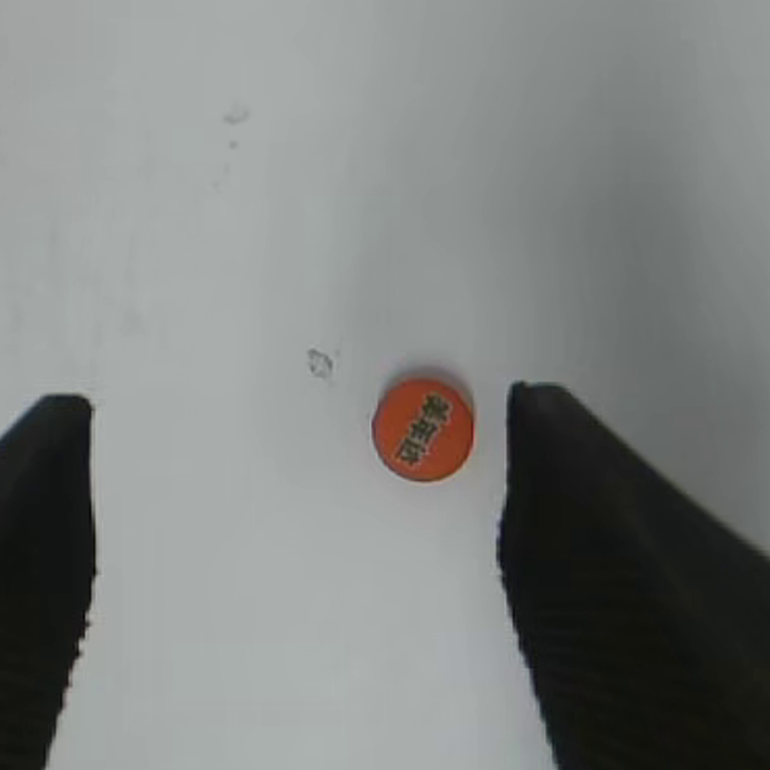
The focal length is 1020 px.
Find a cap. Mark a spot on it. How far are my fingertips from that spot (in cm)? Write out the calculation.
Where the fingertips would meet: at (300, 470), depth ≈ 12.1 cm
Cap: at (422, 426), depth ≈ 28.5 cm
Forward = object depth - fingertip depth = 28.5 - 12.1 = 16.4 cm
Right of the fingertips ≈ 3.3 cm
Down from the fingertips ≈ 2.2 cm
Straight-line distance = sqrt(forward^2 + right^2 + down^2) = sqrt(16.4^2 + 3.3^2 + 2.2^2) = 16.9 cm
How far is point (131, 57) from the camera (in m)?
0.326
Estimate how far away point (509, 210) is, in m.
0.301
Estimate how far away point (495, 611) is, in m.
0.287
